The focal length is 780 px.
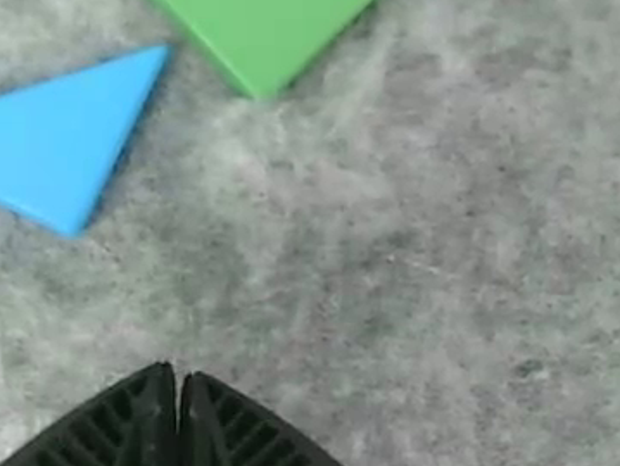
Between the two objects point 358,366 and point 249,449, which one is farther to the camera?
point 358,366

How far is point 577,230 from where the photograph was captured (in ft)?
0.463

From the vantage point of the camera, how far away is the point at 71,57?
0.126 meters

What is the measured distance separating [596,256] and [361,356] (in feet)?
0.147

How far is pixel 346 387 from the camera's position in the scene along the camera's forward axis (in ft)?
0.444

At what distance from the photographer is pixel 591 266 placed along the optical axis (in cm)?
14.2

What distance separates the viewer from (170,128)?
129 mm

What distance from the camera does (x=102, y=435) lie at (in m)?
0.105

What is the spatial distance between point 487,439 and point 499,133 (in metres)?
0.053

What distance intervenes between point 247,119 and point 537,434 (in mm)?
75

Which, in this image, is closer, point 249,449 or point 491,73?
point 249,449

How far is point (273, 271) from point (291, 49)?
37mm

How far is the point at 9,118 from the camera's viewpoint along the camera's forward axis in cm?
11.9

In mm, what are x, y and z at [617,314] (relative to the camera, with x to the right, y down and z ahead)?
(54, 15, 143)

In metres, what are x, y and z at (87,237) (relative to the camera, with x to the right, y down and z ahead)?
(-0.037, 0.001, 0.128)

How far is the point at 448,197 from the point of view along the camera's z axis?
0.449 feet

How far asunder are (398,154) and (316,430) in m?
0.050

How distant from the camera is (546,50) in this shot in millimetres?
138

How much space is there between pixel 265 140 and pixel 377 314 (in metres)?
0.036

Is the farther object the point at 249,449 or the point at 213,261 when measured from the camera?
the point at 213,261

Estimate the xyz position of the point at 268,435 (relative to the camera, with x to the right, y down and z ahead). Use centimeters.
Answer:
(-0.6, 2.9, 11.0)
